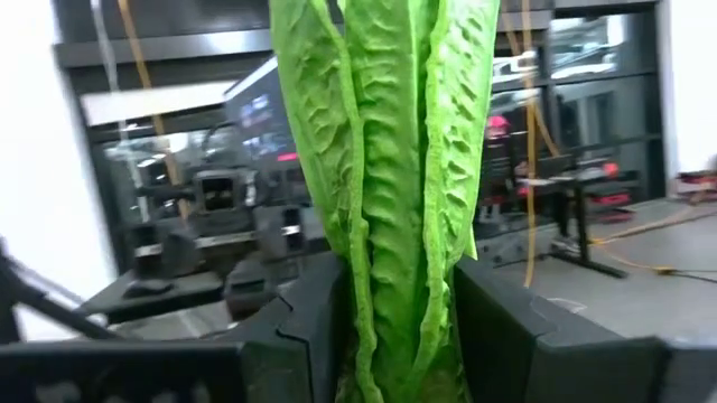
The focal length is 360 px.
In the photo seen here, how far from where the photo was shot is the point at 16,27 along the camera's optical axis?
269.7 centimetres

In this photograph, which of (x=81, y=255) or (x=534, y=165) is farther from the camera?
(x=81, y=255)

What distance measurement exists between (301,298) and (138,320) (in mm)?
1072

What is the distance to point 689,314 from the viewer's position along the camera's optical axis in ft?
6.743

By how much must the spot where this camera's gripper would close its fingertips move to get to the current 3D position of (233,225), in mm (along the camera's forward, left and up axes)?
(307, 163, -9)

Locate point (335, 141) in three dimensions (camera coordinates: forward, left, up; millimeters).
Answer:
(90, 8, 15)

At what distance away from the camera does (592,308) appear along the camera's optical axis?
2280mm

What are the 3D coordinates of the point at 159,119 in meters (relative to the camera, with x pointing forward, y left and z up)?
(3.248, 1.869, 0.748)

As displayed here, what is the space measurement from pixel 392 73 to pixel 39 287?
2.331 feet

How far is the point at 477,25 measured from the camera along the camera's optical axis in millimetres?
95

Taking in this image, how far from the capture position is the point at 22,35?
8.930 feet

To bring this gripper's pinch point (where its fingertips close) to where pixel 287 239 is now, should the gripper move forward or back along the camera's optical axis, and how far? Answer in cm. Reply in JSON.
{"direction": "forward", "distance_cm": 32.4}

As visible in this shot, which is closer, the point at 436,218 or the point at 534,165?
the point at 436,218

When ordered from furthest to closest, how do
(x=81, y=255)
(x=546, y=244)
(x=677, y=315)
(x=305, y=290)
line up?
(x=546, y=244) > (x=81, y=255) > (x=677, y=315) > (x=305, y=290)

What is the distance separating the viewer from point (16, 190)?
264.9 cm

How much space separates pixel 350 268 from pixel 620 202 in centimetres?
490.5

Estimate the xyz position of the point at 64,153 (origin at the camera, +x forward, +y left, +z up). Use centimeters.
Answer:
(296.1, 250.1, 39.7)

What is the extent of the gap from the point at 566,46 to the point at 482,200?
2.863 metres

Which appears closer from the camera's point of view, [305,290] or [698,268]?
[305,290]

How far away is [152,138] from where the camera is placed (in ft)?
10.708

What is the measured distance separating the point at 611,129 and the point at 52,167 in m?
5.710

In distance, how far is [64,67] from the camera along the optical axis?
2.971 metres

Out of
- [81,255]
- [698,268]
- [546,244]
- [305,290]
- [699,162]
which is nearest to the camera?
[305,290]

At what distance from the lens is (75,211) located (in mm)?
3029

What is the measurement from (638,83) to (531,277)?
318.2 cm

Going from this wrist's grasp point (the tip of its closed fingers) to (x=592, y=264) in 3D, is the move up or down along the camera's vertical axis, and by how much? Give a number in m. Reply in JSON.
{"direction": "down", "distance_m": 0.490}

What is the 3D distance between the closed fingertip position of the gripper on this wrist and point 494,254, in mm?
3596
